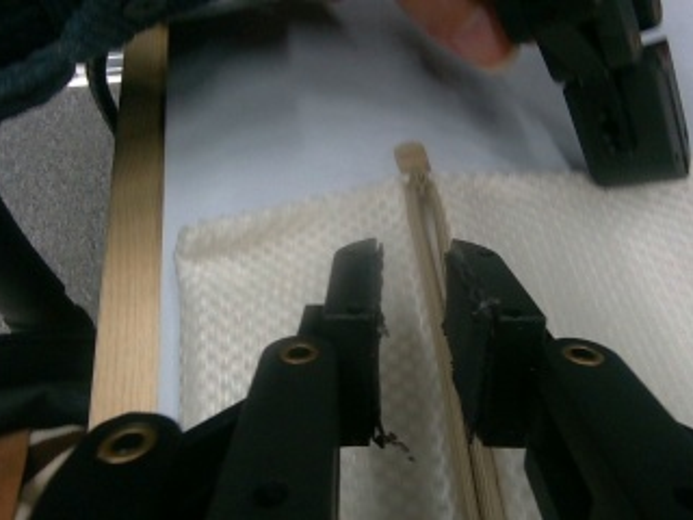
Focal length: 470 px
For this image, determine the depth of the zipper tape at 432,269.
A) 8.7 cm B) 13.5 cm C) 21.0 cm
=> B
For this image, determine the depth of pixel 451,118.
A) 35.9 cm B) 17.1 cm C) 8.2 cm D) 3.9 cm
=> B
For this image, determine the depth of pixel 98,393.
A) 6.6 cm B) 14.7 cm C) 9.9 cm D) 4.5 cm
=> B
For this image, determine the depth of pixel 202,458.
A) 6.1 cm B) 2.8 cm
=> A
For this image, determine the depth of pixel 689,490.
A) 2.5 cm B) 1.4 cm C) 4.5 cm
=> C
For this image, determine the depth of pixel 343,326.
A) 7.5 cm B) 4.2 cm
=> A
